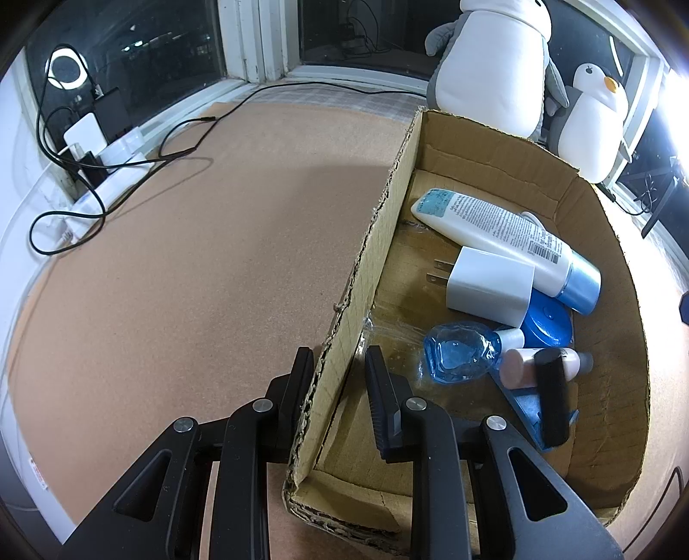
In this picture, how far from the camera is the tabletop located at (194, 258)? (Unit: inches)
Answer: 6.6 inches
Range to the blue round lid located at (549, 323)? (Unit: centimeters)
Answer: 12.0 centimeters
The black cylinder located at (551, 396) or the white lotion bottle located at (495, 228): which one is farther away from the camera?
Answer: the white lotion bottle
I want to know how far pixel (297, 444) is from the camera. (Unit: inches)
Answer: 2.5 inches
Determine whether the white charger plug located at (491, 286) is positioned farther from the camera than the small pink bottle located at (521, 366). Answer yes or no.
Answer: yes
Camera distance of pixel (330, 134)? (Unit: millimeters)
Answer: 260 millimeters
